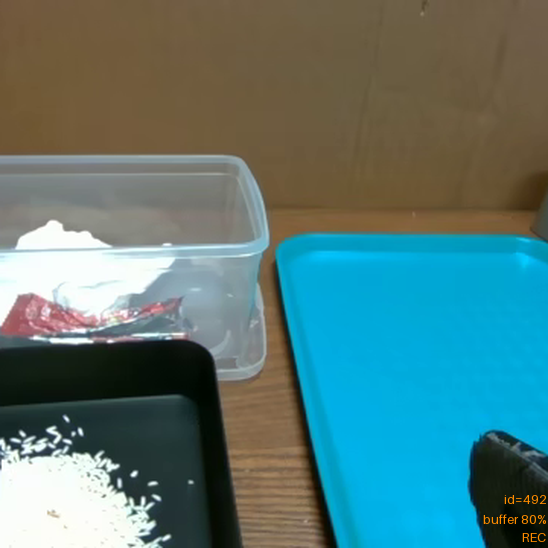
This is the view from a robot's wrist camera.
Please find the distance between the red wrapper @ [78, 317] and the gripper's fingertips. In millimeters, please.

I estimate 252 mm.

